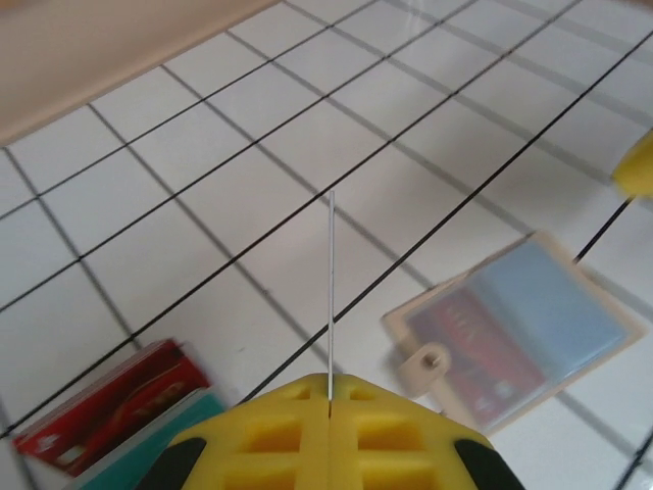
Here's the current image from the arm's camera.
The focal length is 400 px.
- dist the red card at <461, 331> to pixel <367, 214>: 13 cm.
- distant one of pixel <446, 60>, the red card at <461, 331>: Pixel <446, 60>.
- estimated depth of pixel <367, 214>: 36 cm.
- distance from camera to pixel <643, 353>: 28 cm.
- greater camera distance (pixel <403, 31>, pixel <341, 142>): Pixel <403, 31>.
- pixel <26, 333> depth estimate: 32 cm.
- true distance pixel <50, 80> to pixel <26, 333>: 30 cm.
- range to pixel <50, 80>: 46 cm.
